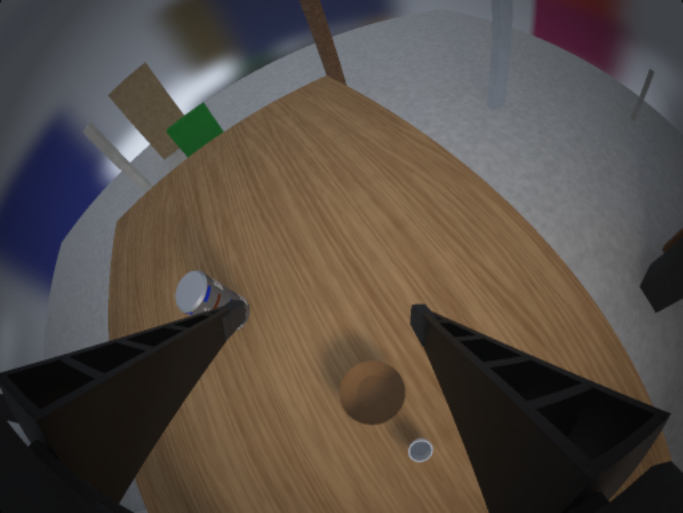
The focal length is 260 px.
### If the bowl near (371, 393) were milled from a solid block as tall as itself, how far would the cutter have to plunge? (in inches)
1in

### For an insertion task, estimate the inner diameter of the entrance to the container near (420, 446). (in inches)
1in

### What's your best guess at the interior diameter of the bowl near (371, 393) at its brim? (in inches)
3in

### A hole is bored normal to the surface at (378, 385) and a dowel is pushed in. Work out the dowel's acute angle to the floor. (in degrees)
90°

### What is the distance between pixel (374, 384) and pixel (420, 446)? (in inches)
4in

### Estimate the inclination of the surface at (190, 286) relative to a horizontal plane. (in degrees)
0°

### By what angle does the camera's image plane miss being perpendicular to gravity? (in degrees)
31°

